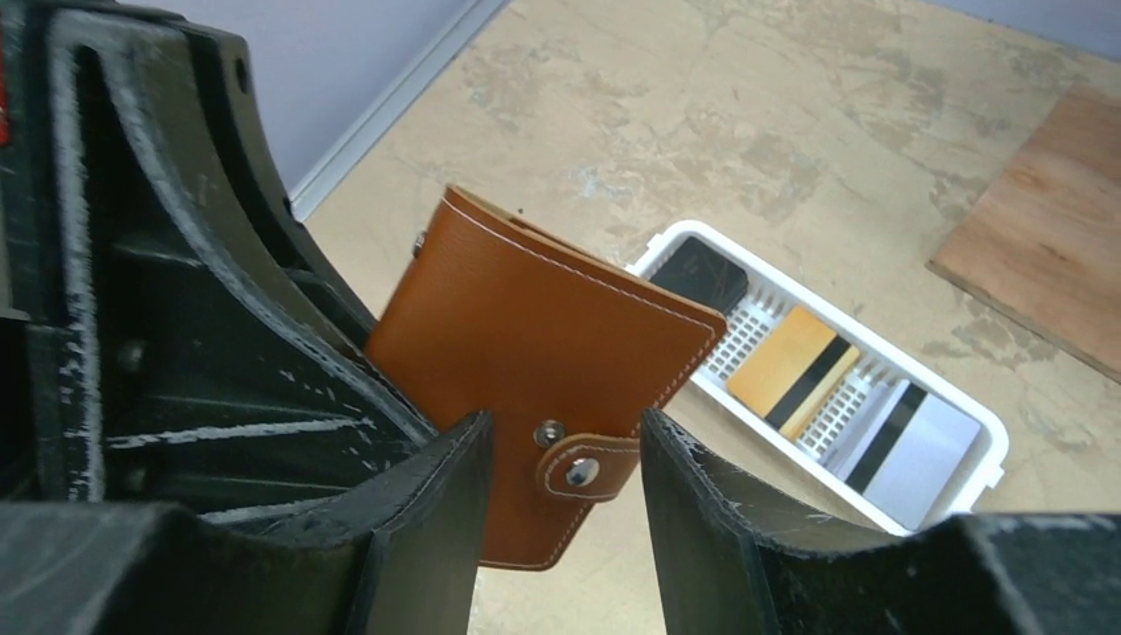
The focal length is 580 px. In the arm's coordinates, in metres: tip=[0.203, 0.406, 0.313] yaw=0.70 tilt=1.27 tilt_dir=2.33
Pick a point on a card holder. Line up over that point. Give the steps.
Card holder: pixel (542, 345)
Going straight down, the gripper lands at: (564, 428)
Error right in the picture ~ -0.002 m
Error up in the picture ~ 0.015 m
Picture right, in the arm's axes = (cos(yaw), sin(yaw)) = (cos(0.70), sin(0.70)) = (0.765, 0.644)
Picture up, in the arm's axes = (-sin(yaw), cos(yaw)) = (-0.644, 0.765)
Move = error right * picture right + error up * picture up = -0.002 * (0.765, 0.644) + 0.015 * (-0.644, 0.765) = (-0.011, 0.010) m
Target = tip + move = (0.203, 0.406) + (-0.011, 0.010) = (0.192, 0.416) m
Length of the move = sqrt((-0.011)**2 + 0.010**2) = 0.015 m
Lined up to begin with (within 0.02 m)? 0.015 < 0.02, so yes
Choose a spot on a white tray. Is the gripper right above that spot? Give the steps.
White tray: pixel (985, 457)
Going straight down, the gripper lands at: (564, 428)
Error right in the picture ~ 0.226 m
Error up in the picture ~ 0.041 m, ignoring height (the point only appears below the landing spot because of the viewpoint)
Picture right, in the arm's axes = (cos(yaw), sin(yaw)) = (cos(0.70), sin(0.70)) = (0.765, 0.644)
Picture up, in the arm's axes = (-sin(yaw), cos(yaw)) = (-0.644, 0.765)
Move = error right * picture right + error up * picture up = 0.226 * (0.765, 0.644) + 0.041 * (-0.644, 0.765) = (0.146, 0.177) m
Target = tip + move = (0.203, 0.406) + (0.146, 0.177) = (0.349, 0.583) m
Length of the move = sqrt(0.146**2 + 0.177**2) = 0.229 m
Lined up (within 0.02 m)? 0.229 >= 0.02, so no
